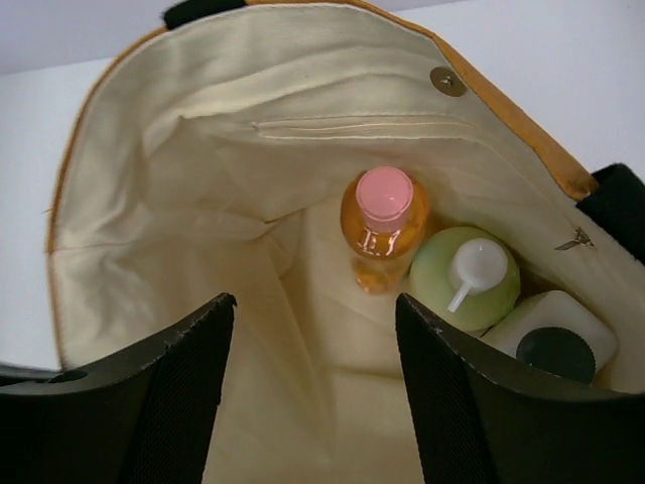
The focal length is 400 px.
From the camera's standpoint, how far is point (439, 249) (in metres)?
0.28

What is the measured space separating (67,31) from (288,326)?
46.1 cm

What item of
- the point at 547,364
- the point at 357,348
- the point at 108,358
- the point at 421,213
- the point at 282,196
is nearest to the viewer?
the point at 108,358

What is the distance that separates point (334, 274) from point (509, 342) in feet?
0.68

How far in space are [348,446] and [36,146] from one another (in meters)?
0.54

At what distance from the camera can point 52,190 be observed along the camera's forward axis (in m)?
0.50

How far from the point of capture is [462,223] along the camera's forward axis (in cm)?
29.4

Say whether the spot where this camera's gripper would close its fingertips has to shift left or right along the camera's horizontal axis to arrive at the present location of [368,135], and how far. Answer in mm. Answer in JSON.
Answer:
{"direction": "right", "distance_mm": 26}

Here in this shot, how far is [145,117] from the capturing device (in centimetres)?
17.4

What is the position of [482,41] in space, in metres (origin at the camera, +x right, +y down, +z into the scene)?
(0.182, -0.232, 0.445)

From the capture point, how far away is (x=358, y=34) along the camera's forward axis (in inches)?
5.56

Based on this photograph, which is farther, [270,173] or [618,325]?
[270,173]

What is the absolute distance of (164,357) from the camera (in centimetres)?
8.6

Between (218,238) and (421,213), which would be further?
(218,238)

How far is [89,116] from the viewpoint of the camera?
0.15m

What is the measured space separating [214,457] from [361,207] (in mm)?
168

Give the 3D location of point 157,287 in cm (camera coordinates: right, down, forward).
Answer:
(-8.8, 2.3, 21.0)

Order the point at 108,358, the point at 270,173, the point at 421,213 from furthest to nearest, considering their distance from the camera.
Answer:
the point at 270,173 > the point at 421,213 > the point at 108,358

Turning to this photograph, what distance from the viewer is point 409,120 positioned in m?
0.18

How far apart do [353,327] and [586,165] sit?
28.7cm

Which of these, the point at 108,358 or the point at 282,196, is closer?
the point at 108,358

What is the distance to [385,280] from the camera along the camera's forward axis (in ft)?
1.09

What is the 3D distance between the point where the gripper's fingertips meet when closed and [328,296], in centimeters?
25.9

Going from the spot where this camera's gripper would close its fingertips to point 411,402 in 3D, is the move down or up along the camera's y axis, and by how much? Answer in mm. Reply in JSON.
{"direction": "down", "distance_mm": 29}

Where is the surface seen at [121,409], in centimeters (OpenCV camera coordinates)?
(-3.3, 2.7, 6.5)

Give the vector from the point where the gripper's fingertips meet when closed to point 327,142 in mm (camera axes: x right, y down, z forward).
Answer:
(6, -73, 56)

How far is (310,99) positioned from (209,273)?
14.6cm
